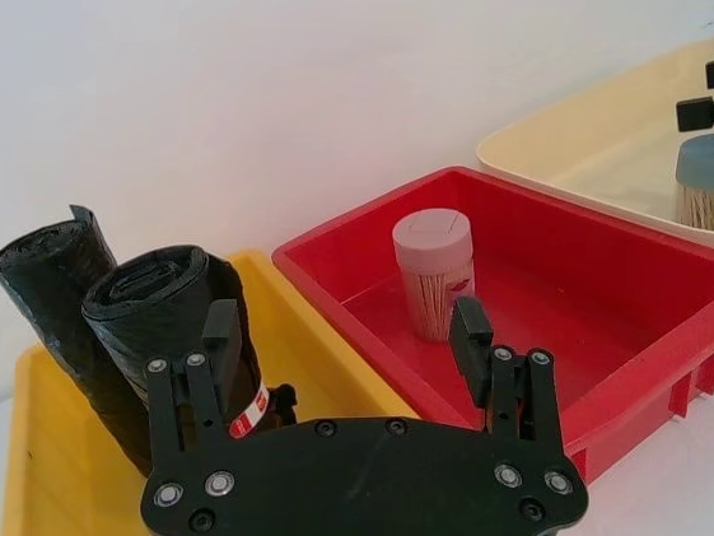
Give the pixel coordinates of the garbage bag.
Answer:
(169, 294)

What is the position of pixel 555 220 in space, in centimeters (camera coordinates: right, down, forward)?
(13.2, -3.2, 33.7)

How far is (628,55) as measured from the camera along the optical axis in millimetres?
579

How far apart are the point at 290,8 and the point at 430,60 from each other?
144 mm

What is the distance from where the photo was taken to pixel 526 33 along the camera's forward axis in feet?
1.649

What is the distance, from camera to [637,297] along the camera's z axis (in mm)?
307

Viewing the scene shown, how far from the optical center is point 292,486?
4.09 inches

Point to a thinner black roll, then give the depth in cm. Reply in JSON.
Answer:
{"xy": [55, 280], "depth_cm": 22.2}

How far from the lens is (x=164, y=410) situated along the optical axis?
13.2cm

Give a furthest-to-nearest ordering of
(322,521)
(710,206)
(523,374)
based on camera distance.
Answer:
(710,206) → (523,374) → (322,521)

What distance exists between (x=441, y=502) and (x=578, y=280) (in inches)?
10.91

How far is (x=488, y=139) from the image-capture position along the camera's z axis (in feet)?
1.453

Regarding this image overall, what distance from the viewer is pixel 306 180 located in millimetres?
447

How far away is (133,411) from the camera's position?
0.266m

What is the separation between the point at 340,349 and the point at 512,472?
16.0 cm

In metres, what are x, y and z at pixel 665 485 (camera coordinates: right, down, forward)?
(0.148, 0.105, 0.246)

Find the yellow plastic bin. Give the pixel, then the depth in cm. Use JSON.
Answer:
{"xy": [55, 497], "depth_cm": 26.4}

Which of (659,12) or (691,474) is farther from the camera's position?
(659,12)

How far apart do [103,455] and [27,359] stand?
82mm

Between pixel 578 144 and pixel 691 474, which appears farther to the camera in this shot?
pixel 578 144
